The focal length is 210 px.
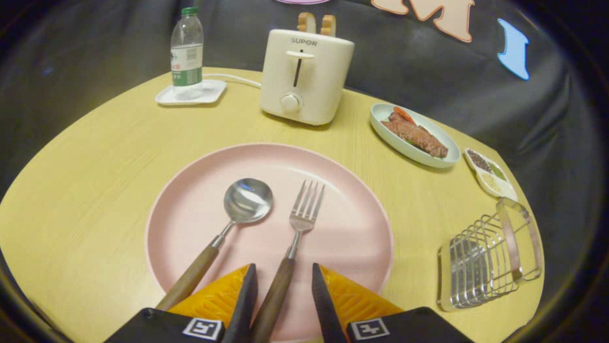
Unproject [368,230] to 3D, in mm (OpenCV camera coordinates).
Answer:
(64, 66, 196)

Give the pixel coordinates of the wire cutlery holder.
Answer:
(486, 260)

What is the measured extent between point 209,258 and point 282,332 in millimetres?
83

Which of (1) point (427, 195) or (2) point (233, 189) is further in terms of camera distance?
(1) point (427, 195)

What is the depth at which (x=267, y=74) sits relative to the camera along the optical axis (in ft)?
0.977

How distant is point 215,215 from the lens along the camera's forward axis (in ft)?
0.608

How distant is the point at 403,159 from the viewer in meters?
0.336

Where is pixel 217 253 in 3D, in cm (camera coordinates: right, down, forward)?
(-6.5, 7.0, 13.9)

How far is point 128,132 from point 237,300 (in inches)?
13.80

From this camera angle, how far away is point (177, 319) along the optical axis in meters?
0.055

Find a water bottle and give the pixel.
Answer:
(187,52)

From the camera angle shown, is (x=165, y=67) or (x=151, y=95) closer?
(x=151, y=95)

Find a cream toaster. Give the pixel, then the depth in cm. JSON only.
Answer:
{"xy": [305, 76], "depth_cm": 28.1}

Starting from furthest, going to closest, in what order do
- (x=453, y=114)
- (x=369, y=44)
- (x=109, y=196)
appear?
(x=453, y=114) → (x=369, y=44) → (x=109, y=196)

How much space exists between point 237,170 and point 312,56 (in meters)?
0.198

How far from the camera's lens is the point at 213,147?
10.64 inches

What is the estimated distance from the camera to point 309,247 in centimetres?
18.2

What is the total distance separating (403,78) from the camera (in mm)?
585

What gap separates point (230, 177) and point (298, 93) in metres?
0.179

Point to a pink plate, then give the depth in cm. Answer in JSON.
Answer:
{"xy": [196, 208], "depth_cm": 18.4}

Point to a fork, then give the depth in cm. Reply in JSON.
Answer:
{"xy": [297, 234], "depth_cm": 18.5}

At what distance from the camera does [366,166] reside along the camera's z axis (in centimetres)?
29.8

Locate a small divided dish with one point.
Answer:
(489, 174)
